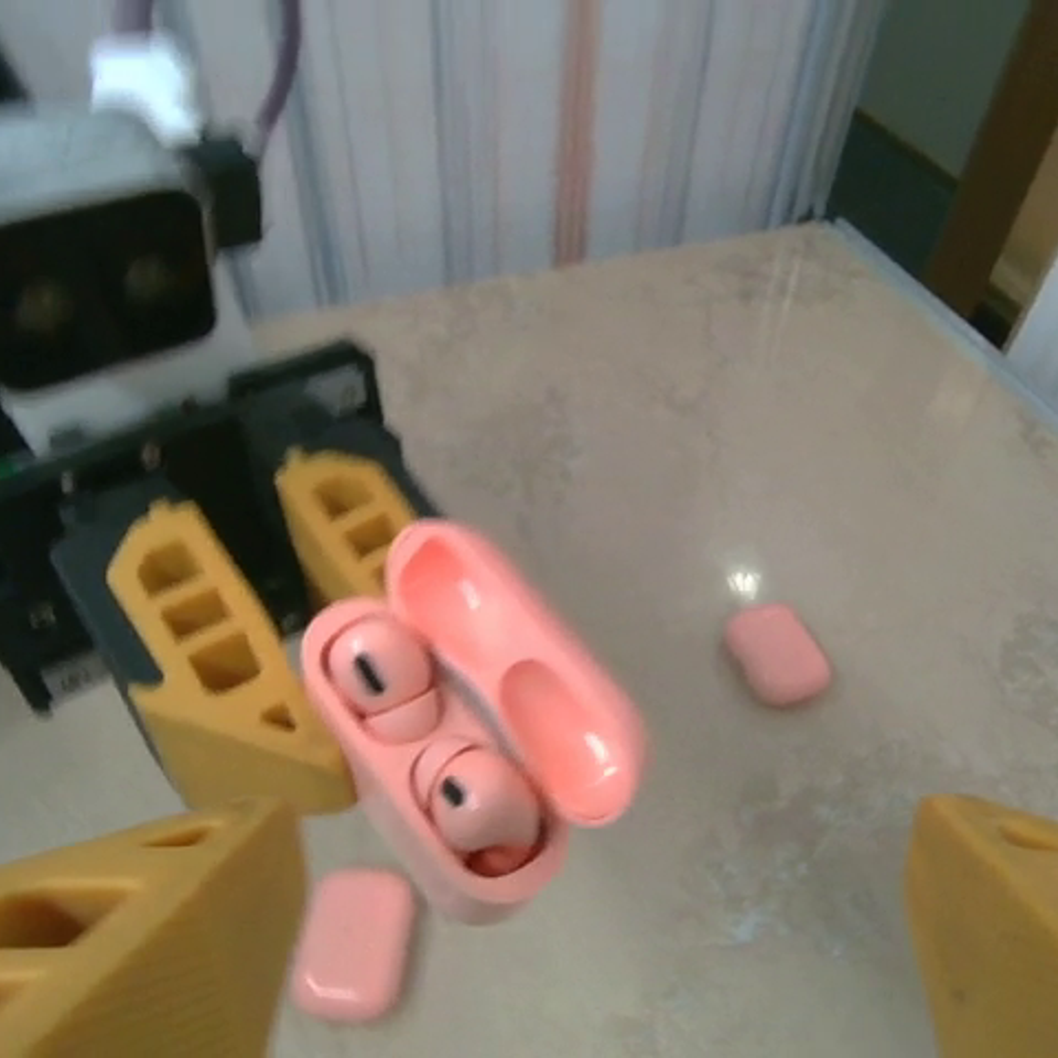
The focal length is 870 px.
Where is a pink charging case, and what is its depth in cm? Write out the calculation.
Position in the image: (527, 695)
Opposite edges: (352, 600), (565, 839)
Span in pixels = sqrt((565 - 352)^2 + (839 - 600)^2) = 320 px
Real span: about 5.3 cm
Distance from the camera = focal length * real span / span in pixels = 870 * 5.3 / 320 = 14.4 cm
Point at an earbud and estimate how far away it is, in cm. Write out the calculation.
Position in the image: (375, 662)
Opposite edges: (347, 629), (432, 728)
Span in pixels = sqrt((432 - 347)^2 + (728 - 629)^2) = 130 px
Real span: about 2.1 cm
Distance from the camera = focal length * real span / span in pixels = 870 * 2.1 / 130 = 14.1 cm
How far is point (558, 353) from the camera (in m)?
0.672
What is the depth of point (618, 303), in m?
0.725
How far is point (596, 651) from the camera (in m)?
0.488
